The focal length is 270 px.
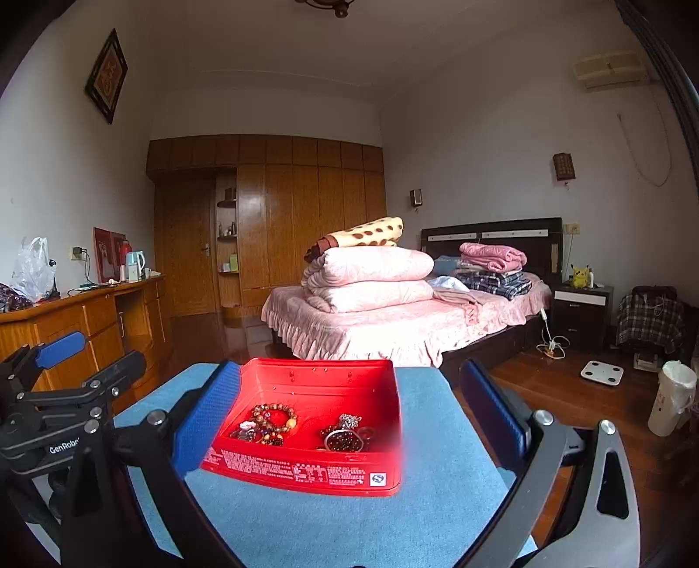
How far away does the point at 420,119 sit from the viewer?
10.494ft

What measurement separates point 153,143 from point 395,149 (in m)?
3.635

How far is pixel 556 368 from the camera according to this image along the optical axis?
130.2cm

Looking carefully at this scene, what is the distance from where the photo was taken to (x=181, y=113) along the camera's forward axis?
2.661 m

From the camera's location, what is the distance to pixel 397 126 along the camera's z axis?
3.658 m

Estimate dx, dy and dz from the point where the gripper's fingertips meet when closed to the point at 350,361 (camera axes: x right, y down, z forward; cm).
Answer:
(-0.1, 8.6, 30.4)

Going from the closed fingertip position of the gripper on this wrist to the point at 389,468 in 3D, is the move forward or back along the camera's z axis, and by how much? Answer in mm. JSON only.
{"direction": "forward", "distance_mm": 77}

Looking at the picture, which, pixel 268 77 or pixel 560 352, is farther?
pixel 268 77

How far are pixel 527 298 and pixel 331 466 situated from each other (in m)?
1.901

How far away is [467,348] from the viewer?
1.305m

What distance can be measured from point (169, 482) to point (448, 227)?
3.280 metres

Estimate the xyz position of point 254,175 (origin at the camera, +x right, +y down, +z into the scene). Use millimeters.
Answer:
(-1300, -1514, 3267)

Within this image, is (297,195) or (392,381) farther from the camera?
(297,195)

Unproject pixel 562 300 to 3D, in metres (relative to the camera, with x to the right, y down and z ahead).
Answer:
(1.577, 0.103, 1.551)

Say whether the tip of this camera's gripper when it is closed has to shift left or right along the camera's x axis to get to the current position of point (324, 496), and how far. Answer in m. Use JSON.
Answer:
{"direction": "left", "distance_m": 0.029}

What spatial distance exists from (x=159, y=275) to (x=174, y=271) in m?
1.609

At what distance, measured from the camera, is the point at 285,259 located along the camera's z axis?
11.699ft

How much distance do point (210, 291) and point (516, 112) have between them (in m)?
4.525

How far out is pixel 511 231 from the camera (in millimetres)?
2233

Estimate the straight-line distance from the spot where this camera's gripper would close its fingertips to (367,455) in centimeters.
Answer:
13.7

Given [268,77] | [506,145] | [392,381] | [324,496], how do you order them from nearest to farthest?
1. [324,496]
2. [392,381]
3. [506,145]
4. [268,77]

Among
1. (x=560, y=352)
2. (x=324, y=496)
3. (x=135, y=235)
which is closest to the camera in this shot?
(x=324, y=496)

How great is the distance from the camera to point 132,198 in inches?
88.72

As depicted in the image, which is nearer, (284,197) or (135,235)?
(135,235)

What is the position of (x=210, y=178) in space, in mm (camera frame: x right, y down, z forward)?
(-2100, -1622, 3410)

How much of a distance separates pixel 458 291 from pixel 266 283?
2655 mm

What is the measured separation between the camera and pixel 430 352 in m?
1.155
